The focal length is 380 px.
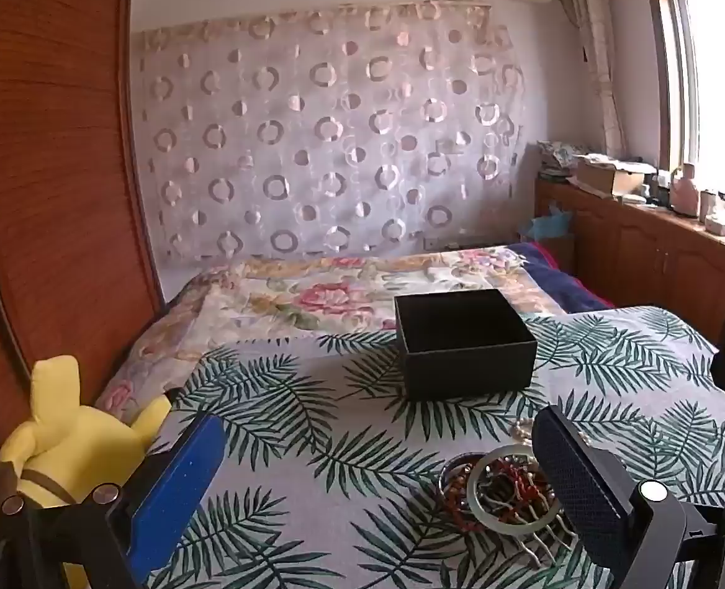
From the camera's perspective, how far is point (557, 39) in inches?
72.47

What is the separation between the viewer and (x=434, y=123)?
203.2cm

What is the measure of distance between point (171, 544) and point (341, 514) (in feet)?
0.682

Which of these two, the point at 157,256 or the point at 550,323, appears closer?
the point at 550,323

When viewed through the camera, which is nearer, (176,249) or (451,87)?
(451,87)

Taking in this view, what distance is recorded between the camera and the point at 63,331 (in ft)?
2.394

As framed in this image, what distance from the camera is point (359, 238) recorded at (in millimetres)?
2268

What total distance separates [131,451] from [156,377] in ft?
0.989

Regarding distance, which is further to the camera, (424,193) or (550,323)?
(424,193)

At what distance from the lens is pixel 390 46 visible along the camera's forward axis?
1.841 meters

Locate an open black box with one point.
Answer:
(465, 345)

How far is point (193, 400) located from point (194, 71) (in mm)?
2140

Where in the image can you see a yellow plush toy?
(63,454)

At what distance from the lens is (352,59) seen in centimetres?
186.0

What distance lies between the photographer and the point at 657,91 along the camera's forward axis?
1.383 meters

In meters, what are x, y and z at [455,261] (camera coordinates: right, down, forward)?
(0.372, -0.133, 1.503)

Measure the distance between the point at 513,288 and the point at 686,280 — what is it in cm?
77.1

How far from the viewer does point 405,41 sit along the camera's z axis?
6.019 ft

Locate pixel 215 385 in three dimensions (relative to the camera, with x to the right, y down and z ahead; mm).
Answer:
(-168, 102, 404)

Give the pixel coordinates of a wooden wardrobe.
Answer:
(7,162)
